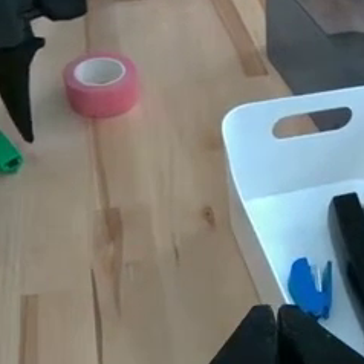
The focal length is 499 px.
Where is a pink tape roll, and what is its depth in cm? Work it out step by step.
Position in the image: (101, 81)
Opposite edges: (64, 86), (138, 86)
Apparent size = 138 - 64 = 74 px
Actual size ≈ 6.0 cm
Distance from the camera = focal length · actual size / apparent size = 499 · 6.0 / 74 = 40.5 cm
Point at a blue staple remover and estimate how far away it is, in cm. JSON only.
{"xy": [311, 286], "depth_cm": 29.9}
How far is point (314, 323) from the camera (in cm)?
9.6
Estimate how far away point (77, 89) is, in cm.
40.7
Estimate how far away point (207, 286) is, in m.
0.320
